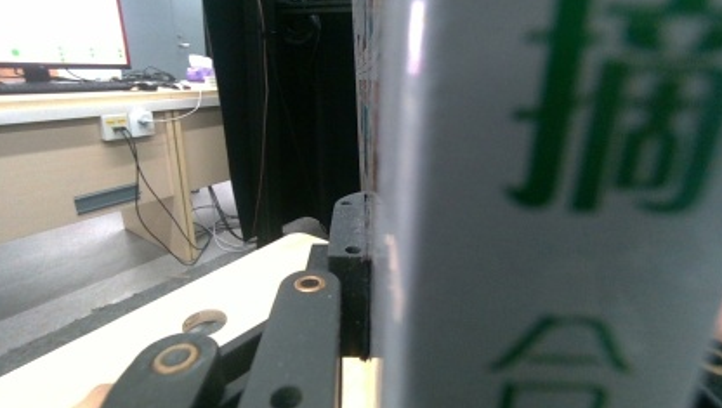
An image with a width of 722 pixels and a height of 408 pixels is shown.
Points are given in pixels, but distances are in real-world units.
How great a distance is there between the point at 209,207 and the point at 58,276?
0.72 meters

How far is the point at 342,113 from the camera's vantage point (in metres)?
1.56

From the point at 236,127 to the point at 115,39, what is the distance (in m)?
0.67

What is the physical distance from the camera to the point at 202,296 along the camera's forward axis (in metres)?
0.49

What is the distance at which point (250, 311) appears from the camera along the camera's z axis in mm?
460

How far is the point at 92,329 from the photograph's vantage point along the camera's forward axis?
1.26 meters

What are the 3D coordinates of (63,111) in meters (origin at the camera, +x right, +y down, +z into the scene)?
(-0.938, -0.290, 1.174)

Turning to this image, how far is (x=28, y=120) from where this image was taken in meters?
1.11

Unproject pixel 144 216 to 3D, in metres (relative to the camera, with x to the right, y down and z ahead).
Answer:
(-0.927, 0.052, 1.607)

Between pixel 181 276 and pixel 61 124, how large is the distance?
0.71 m

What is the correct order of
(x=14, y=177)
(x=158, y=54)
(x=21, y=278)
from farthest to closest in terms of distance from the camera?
(x=158, y=54) > (x=21, y=278) > (x=14, y=177)

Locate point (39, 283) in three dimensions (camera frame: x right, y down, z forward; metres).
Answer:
(-1.283, 0.319, 1.487)

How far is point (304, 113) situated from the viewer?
62.11 inches

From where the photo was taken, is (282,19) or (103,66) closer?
(282,19)

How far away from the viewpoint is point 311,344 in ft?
0.21

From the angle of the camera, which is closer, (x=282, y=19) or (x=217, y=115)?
(x=282, y=19)

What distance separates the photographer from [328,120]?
1.59 metres

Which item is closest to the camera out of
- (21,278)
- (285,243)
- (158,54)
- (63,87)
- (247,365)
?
(247,365)

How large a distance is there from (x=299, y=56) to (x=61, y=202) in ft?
3.21

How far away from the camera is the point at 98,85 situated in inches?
55.52

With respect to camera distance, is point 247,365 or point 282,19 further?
point 282,19

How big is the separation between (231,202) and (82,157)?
77.5 centimetres

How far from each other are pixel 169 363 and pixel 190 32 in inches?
204.47
